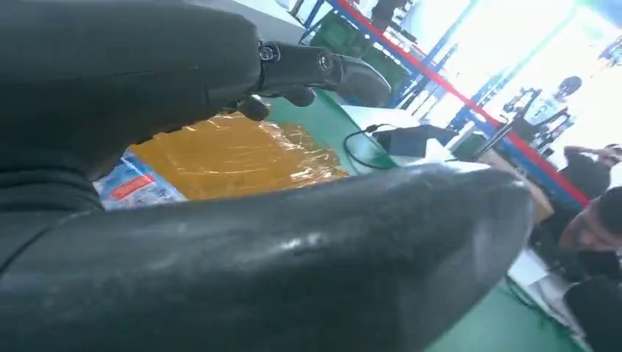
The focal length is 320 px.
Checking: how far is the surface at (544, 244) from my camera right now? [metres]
Approximately 0.921 m
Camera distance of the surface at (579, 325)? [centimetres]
Approximately 68.4 cm
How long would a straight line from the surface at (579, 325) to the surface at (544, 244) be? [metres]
Approximately 0.286 m
